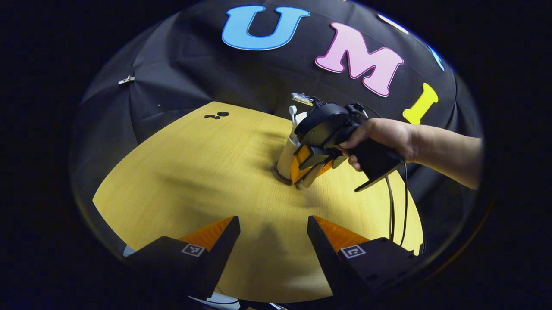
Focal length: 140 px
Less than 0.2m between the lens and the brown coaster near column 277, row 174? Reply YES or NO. NO
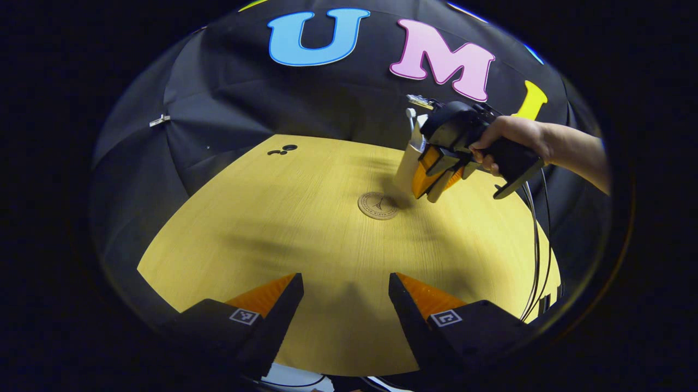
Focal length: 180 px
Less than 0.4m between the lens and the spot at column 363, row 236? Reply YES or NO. YES
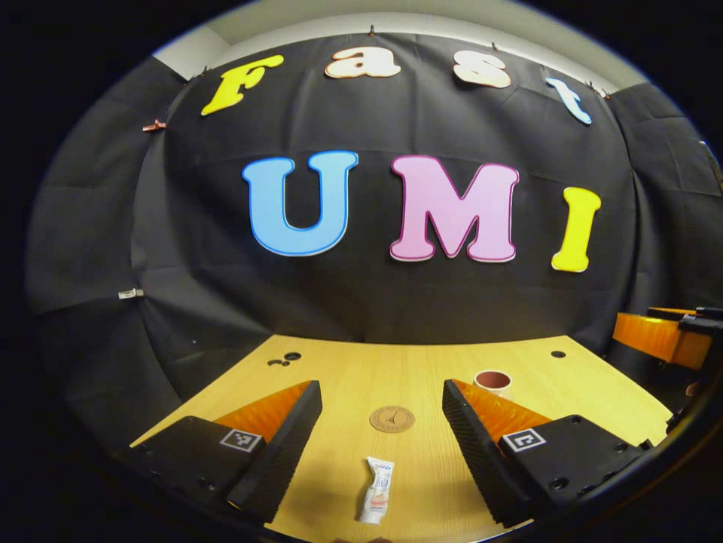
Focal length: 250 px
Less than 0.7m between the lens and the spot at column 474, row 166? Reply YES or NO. YES
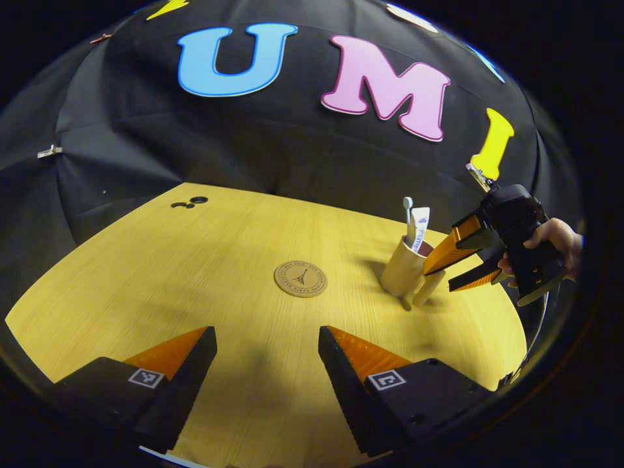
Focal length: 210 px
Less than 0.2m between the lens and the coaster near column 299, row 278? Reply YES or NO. NO
